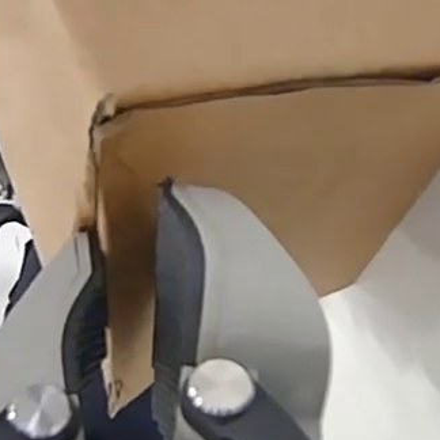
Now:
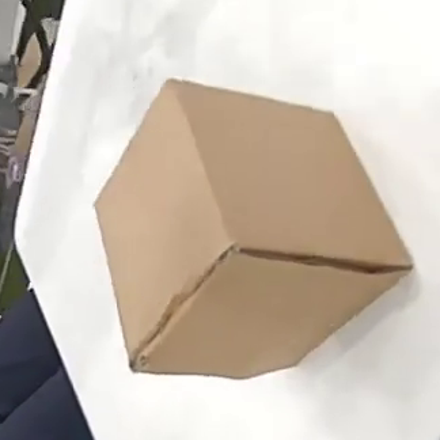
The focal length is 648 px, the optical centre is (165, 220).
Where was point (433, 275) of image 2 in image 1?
out of view
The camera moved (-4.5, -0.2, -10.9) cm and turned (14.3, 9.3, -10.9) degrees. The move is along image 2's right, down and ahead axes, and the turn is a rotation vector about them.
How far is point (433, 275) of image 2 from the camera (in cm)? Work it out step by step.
Same point in image 1: out of view, so can't triangulate
Estimated depth ≈ 22.6 cm
